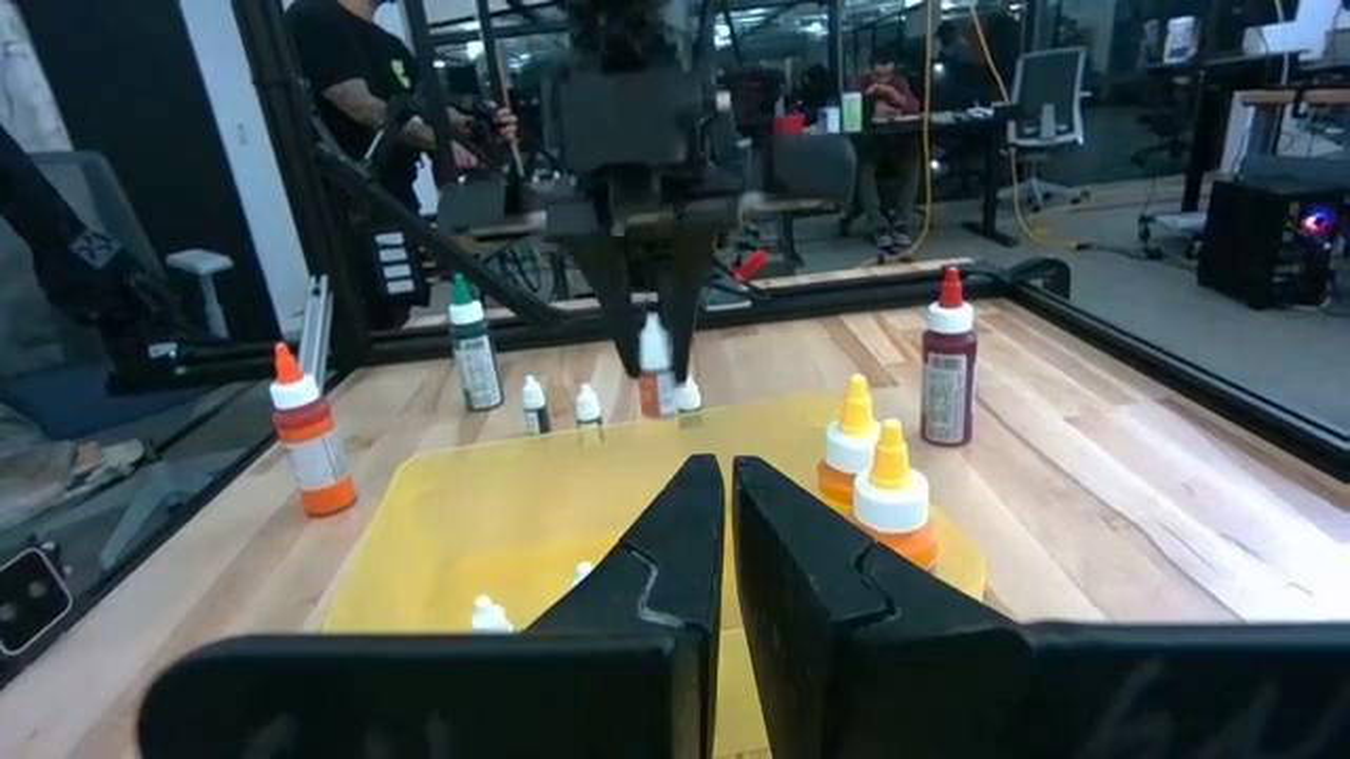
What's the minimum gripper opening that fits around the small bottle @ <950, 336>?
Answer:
3.3 cm
